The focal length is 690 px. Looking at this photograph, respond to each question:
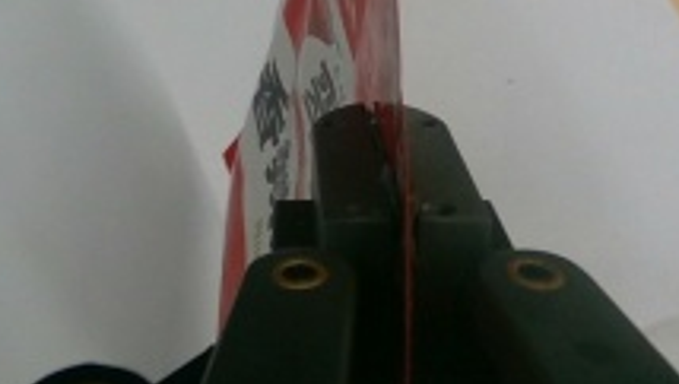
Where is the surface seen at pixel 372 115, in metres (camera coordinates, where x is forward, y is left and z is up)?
(0.112, -0.005, 0.013)

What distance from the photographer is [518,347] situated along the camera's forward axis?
6.5 centimetres

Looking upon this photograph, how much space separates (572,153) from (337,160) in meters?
0.321

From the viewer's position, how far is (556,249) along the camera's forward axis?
14.73 inches

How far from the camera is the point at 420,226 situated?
3.15 inches

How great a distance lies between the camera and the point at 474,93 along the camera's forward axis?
0.385 meters

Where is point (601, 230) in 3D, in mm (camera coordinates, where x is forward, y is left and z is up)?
(383, -142, -20)

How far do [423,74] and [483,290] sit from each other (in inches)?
12.54

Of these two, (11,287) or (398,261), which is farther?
(11,287)

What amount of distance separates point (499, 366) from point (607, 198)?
0.347 metres

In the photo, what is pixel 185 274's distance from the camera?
12.98 inches

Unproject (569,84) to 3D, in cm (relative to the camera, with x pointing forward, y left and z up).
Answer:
(40.0, -13.3, 6.3)

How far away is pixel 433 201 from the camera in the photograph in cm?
8.4

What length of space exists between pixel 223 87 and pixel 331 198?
279 millimetres

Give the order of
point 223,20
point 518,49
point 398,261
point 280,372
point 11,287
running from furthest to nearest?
point 518,49, point 223,20, point 11,287, point 398,261, point 280,372

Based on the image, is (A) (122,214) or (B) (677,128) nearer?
(A) (122,214)

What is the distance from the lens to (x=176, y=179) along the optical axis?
338mm

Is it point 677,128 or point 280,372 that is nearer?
point 280,372

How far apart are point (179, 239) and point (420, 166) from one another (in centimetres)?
25.7

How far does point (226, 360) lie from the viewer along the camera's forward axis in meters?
0.062

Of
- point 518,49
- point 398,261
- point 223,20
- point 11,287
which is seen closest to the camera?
point 398,261

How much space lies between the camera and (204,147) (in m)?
0.345
